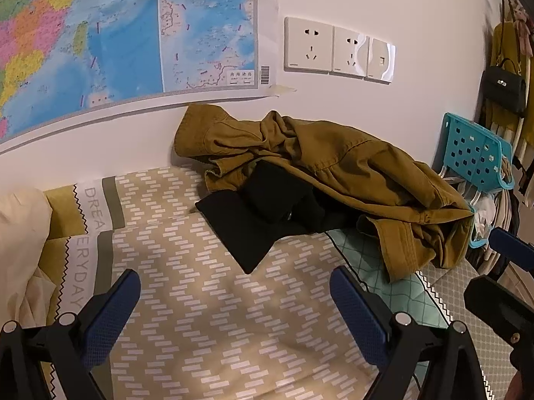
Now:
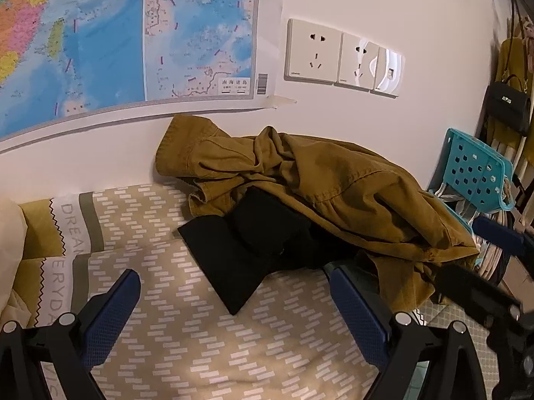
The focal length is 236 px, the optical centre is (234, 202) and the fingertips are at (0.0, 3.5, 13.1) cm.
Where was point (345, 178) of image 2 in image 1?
[341, 148]
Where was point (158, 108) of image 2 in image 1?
[175, 98]
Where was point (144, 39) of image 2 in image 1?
[161, 39]
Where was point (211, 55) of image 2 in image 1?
[219, 52]
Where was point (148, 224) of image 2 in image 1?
[167, 203]
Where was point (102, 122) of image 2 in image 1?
[124, 111]
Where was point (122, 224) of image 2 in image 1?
[142, 204]
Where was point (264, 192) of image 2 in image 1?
[271, 164]
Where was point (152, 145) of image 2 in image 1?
[171, 131]
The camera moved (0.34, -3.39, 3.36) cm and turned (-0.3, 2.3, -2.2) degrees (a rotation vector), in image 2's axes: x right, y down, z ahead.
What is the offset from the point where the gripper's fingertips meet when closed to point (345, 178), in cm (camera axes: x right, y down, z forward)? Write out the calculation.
In image 1: (341, 148)
Lens distortion: too large to triangulate
Estimated depth ~ 22.0 cm
Right of the camera ~ 11.3 cm
Down from the camera ~ -2.5 cm
From the fingertips = (right, down, depth) - fingertips = (11.3, -2.5, 22.0) - (0.0, 3.5, 13.1) = (11.3, -6.0, 8.9) cm
Would closing now pinch that exact spot? no
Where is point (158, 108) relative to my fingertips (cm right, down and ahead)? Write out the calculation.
In image 1: (175, 98)
Lens distortion: too large to triangulate
Estimated depth ~ 24.2 cm
Right of the camera ~ -8.6 cm
Down from the camera ~ -10.7 cm
From the fingertips = (right, down, depth) - fingertips = (-8.6, -10.7, 24.2) - (0.0, 3.5, 13.1) = (-8.6, -14.2, 11.1) cm
Would closing now pinch that exact spot? no
